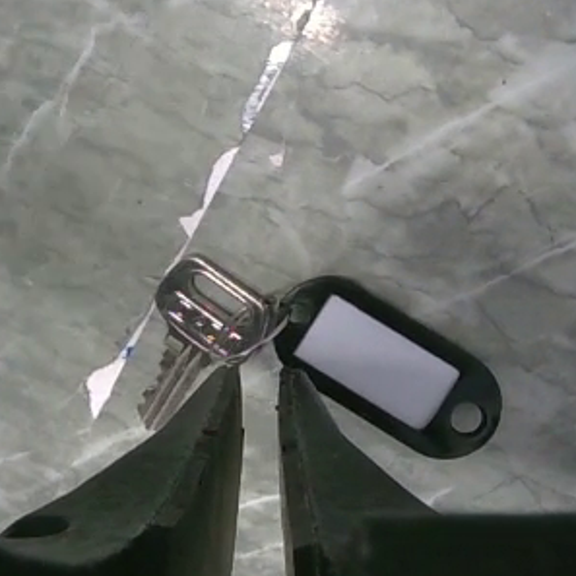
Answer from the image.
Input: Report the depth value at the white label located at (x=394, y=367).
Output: 6.1 in
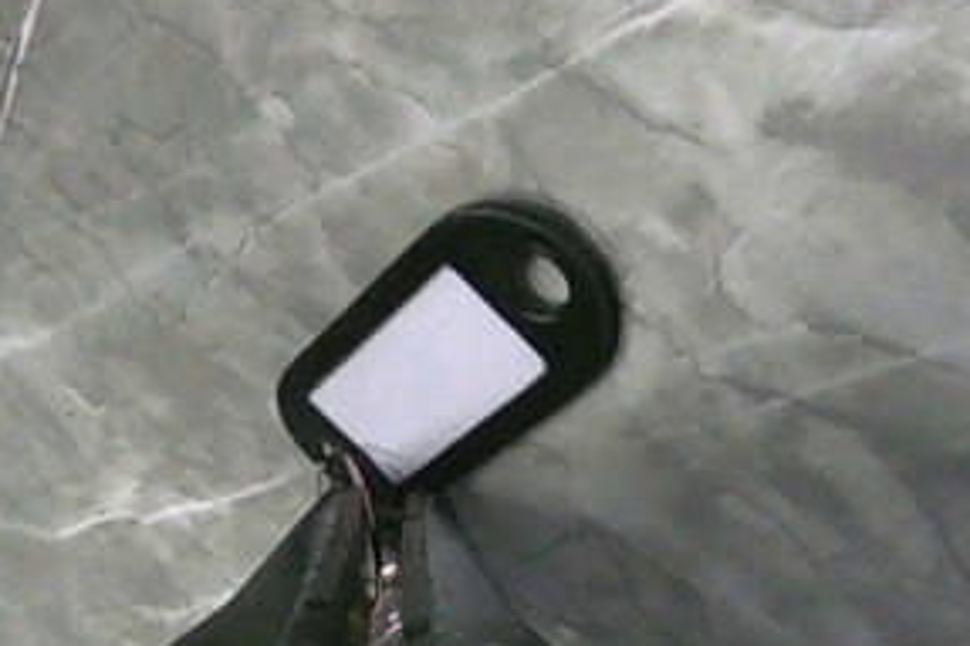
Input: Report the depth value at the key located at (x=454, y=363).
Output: 5.4 in
